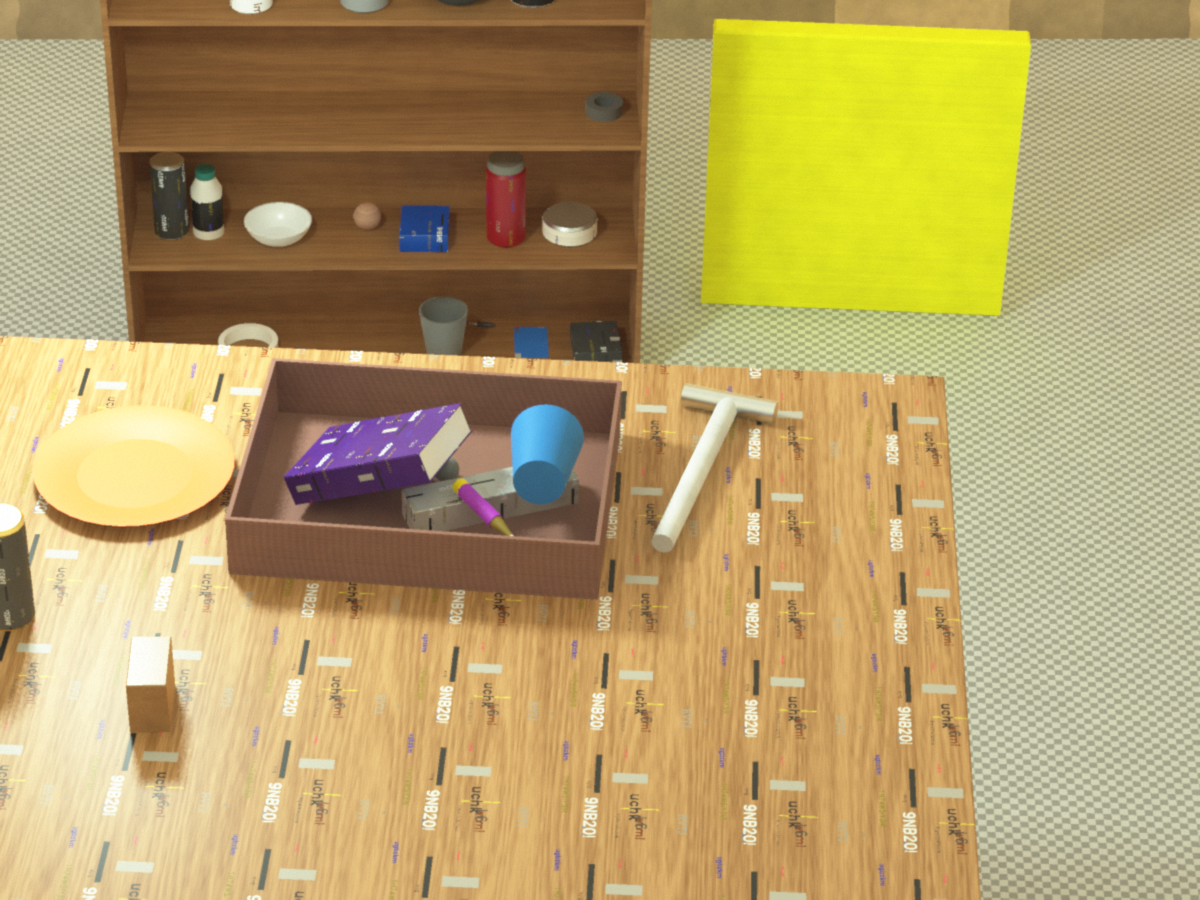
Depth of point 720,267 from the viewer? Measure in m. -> About 5.16 metres
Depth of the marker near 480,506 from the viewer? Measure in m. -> About 3.44 metres
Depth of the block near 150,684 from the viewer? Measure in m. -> About 3.17 metres
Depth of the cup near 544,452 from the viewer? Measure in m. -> About 3.41 metres
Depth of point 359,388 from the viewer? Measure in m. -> About 3.62 metres
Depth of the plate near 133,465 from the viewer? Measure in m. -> About 3.56 metres
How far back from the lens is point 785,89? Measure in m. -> About 4.95 metres
